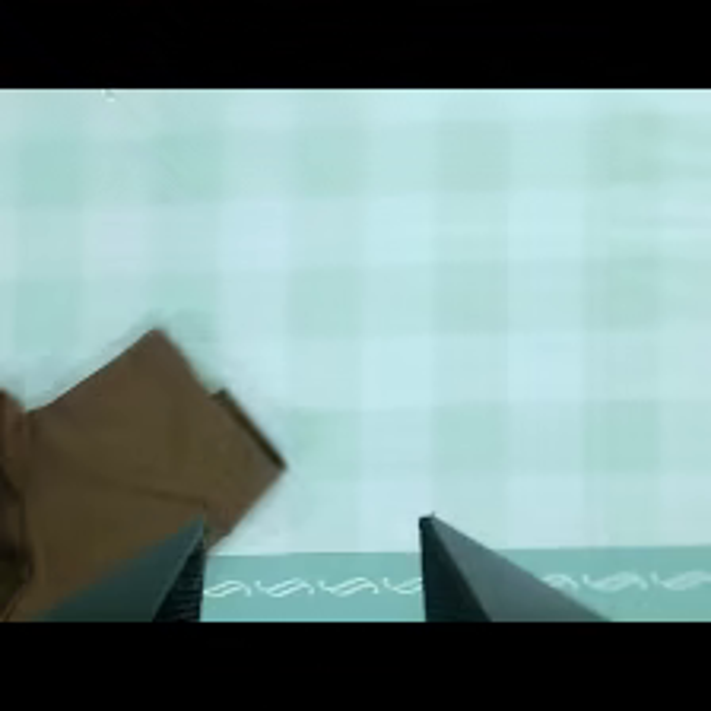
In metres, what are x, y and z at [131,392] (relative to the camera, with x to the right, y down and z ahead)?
(-0.102, -0.002, 0.421)

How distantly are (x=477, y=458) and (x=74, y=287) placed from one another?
0.252 meters

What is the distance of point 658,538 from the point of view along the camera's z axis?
0.401 metres

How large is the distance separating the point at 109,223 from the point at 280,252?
10.2cm

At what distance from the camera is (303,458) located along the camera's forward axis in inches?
16.39

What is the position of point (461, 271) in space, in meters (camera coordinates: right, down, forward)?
(0.086, -0.070, 0.410)

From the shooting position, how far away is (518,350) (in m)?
0.409

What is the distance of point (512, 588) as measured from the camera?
14.6 cm

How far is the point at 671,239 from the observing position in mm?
403

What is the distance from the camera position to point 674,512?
1.316 ft

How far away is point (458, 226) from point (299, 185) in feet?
0.305

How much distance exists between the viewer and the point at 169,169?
421 millimetres

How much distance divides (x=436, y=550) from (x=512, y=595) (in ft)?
0.114

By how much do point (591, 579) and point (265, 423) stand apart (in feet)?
0.661

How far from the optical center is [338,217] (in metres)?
0.414

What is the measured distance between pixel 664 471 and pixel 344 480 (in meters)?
0.176

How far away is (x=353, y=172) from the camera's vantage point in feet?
1.358

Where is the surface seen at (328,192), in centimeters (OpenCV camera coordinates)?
(1.1, -11.6, 41.5)
